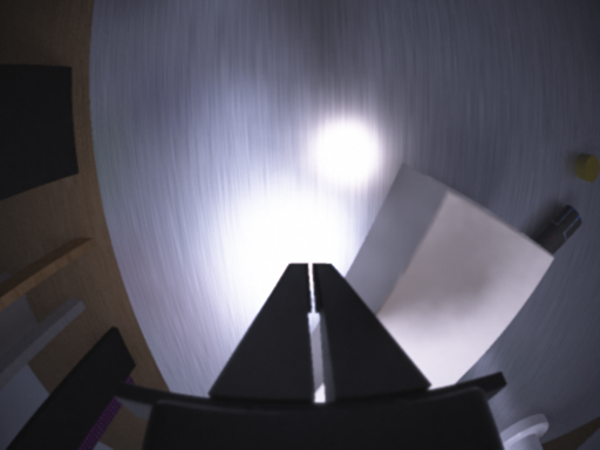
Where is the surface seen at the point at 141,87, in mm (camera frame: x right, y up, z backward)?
(-102, 89, -144)

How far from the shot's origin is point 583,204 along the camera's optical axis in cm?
12.9

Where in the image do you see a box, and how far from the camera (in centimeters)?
(441,277), 9.0 centimeters

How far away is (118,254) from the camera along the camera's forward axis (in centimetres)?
19.2

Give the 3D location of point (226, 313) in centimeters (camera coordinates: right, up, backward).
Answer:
(-5.4, -6.6, -19.4)

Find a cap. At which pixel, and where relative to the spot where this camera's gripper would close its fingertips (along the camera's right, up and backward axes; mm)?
[586, 168], offset (186, 55, 11)

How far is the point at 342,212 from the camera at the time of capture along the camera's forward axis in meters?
0.16

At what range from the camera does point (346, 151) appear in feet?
0.47

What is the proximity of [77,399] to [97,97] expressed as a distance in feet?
5.70

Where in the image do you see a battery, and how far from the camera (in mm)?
(559, 230), 124 mm

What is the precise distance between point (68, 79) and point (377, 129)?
156.5 cm

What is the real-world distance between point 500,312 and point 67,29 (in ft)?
6.04

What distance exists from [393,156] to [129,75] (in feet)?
0.57

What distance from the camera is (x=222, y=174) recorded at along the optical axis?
0.518 ft

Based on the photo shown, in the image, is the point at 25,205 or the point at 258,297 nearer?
the point at 258,297

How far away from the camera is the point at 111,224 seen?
7.18 inches

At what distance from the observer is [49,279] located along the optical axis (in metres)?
1.44

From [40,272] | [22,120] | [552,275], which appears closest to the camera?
[552,275]

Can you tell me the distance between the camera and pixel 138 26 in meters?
0.13

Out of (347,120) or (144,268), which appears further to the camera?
(144,268)
